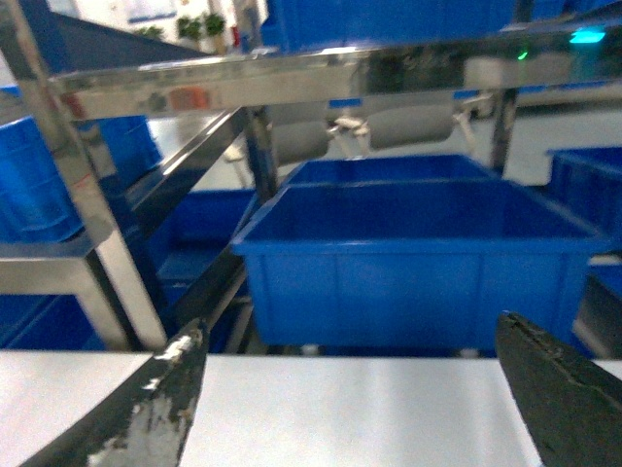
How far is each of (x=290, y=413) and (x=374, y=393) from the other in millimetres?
98

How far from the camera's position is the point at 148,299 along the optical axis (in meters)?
0.497

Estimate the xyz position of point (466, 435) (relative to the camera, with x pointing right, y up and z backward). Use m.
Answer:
(0.144, -0.195, -0.390)

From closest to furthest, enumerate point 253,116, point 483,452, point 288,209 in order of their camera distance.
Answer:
point 483,452
point 288,209
point 253,116

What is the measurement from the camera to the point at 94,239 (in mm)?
455

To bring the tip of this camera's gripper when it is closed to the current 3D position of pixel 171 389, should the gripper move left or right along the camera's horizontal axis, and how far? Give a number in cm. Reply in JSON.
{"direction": "left", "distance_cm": 3.8}

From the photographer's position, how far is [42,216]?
1.679ft

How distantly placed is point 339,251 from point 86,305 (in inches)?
13.41

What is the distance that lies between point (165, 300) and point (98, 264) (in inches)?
3.76

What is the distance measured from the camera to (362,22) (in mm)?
545

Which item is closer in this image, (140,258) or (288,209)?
(140,258)

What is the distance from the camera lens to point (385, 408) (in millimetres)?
429

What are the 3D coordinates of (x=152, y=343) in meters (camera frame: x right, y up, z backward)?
(-0.234, -0.143, -0.539)

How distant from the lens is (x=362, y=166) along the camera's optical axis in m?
1.083

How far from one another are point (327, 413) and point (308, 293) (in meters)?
0.168

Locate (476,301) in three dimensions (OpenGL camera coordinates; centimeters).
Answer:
(20.5, -8.0, -51.7)

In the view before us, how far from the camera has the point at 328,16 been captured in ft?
1.796

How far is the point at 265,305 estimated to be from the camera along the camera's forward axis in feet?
1.854

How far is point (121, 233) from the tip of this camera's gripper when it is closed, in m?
0.426

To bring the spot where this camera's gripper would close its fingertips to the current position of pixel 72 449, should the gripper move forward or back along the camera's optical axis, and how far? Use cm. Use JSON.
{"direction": "back", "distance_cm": 4.2}

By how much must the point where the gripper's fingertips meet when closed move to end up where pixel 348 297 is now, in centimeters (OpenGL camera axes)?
(2.8, -5.5, -44.2)

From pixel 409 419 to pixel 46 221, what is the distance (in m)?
0.515

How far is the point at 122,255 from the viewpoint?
0.462m

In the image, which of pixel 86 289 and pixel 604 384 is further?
pixel 86 289

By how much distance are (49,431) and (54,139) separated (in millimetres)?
329

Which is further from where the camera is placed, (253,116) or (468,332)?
(253,116)

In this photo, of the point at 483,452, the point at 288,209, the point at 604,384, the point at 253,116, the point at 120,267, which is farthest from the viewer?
the point at 253,116
